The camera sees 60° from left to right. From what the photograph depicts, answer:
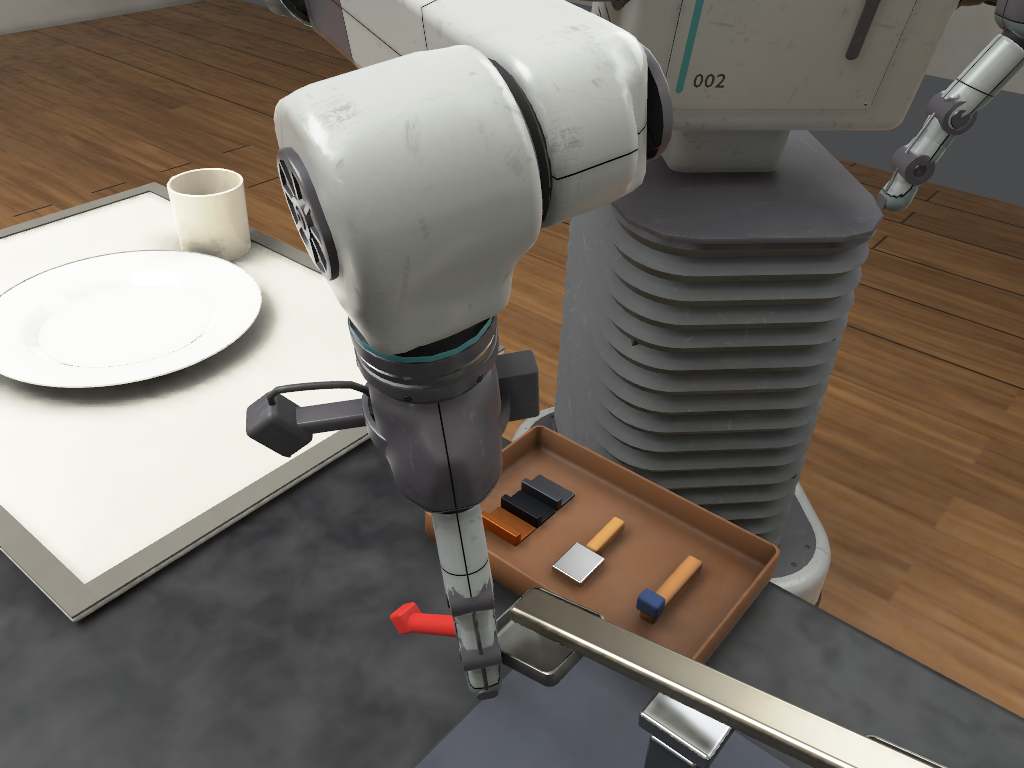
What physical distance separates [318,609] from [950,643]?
4.307ft

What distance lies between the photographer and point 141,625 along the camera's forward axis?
0.581 m

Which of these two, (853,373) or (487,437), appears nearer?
(487,437)

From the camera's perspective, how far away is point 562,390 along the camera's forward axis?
1.450 m

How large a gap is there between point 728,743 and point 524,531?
0.209 m

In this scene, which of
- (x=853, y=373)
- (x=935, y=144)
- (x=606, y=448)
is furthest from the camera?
(x=853, y=373)

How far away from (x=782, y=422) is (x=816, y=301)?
0.588 feet

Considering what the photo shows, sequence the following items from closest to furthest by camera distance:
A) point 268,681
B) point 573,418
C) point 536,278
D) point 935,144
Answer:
point 935,144
point 268,681
point 573,418
point 536,278

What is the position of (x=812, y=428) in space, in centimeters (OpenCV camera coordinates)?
(40.2, 6.0, 118.1)

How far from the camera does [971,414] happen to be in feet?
6.813

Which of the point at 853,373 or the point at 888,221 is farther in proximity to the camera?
the point at 888,221

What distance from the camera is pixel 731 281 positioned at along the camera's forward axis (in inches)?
39.68

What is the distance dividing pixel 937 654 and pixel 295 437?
4.750ft

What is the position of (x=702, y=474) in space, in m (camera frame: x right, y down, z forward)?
(0.255, 0.121, 1.182)

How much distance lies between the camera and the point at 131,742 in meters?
0.512

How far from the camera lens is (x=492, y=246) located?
299 millimetres

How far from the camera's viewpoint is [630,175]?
12.50 inches

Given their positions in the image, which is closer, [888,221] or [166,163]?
[888,221]

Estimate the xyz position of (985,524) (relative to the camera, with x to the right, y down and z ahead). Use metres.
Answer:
(0.949, 0.282, 1.768)

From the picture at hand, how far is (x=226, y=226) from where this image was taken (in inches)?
37.90

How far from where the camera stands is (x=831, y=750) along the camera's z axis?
34.2 cm

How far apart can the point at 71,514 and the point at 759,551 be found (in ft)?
1.657

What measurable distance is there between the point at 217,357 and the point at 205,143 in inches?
111.65
